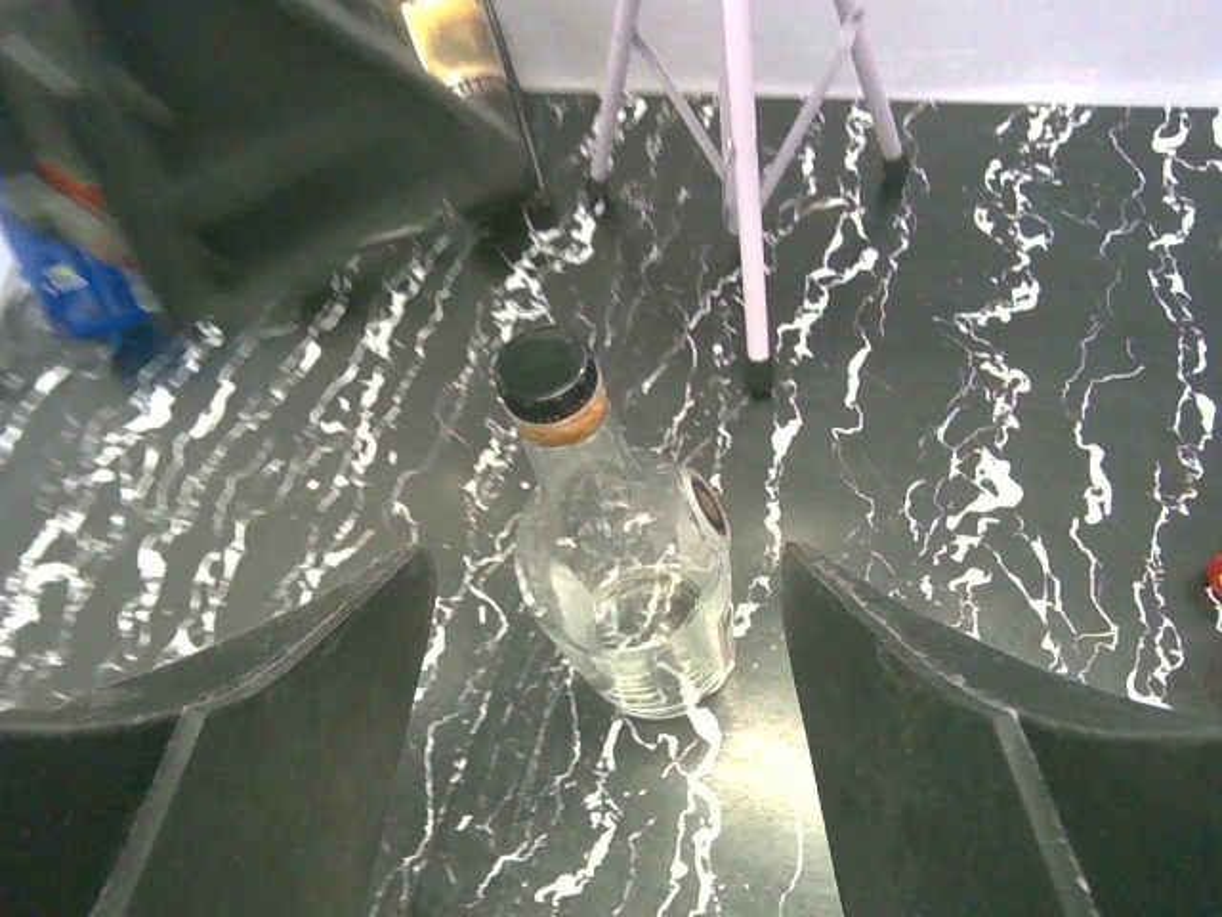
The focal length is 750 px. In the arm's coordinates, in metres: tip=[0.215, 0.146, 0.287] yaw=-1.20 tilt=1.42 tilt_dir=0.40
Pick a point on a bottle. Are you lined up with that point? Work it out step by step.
Bottle: at (621, 574)
Going straight down, the gripper lands at: (709, 787)
Error right in the picture ≈ -0.017 m
Error up in the picture ≈ 0.050 m
Picture right, in the arm's axes = (cos(yaw), sin(yaw)) = (cos(-1.20), sin(-1.20)) = (0.362, -0.932)
Picture up, in the arm's axes = (-sin(yaw), cos(yaw)) = (0.932, 0.362)
Move = error right * picture right + error up * picture up = -0.017 * (0.362, -0.932) + 0.050 * (0.932, 0.362) = (0.040, 0.034) m
New position = tip + move = (0.215, 0.146) + (0.040, 0.034) = (0.255, 0.180) m
Distance to move = sqrt(0.040^2 + 0.034^2) = 0.052 m
Lined up (within 0.02 m)? 0.052 >= 0.02, so no
